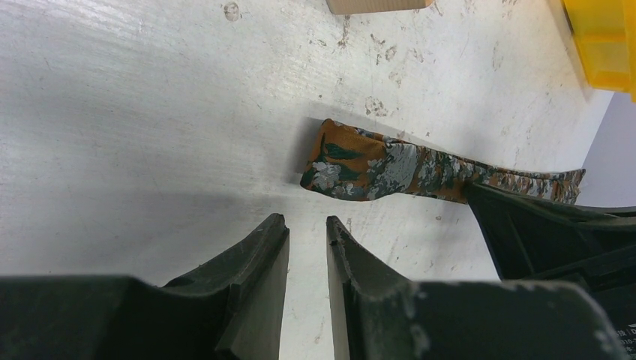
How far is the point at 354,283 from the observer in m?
0.072

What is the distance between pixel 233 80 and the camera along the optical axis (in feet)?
0.447

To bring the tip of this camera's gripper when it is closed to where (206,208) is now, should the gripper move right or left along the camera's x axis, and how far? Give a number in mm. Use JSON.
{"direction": "left", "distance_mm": 45}

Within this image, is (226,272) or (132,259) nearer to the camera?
(226,272)

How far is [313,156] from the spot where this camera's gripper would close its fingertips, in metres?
0.036

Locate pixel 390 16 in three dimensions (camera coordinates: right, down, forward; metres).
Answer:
(0.042, -0.094, 0.180)

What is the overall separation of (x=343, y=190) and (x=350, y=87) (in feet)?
0.186

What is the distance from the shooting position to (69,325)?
3.1 centimetres

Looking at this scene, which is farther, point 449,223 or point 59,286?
point 449,223

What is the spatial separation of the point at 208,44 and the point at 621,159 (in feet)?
2.599

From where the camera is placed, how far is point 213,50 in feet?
0.417

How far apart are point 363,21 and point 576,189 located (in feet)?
2.158

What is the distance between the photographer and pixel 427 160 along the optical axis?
0.217 metres

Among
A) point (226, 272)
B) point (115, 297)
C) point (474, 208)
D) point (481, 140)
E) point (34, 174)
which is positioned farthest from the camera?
point (481, 140)

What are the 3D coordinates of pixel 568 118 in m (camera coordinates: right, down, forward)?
(0.360, -0.094, 0.458)

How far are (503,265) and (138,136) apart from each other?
25.0cm

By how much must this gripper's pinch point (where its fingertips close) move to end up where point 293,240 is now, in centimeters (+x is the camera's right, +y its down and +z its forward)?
(-0.8, 1.6, 3.9)

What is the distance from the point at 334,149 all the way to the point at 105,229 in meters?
0.107

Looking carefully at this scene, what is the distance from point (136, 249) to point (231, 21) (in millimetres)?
100

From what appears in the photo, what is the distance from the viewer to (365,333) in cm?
4.9

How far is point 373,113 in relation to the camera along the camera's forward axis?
0.647ft

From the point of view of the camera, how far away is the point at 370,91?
18.9 centimetres

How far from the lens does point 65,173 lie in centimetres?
10.9

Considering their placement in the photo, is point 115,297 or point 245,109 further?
point 245,109

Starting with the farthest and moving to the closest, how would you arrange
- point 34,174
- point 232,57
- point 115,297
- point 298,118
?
point 298,118, point 232,57, point 34,174, point 115,297

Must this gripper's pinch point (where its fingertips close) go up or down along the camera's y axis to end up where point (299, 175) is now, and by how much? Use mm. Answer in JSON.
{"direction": "up", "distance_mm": 22}

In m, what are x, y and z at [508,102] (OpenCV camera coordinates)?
(0.189, -0.080, 0.316)
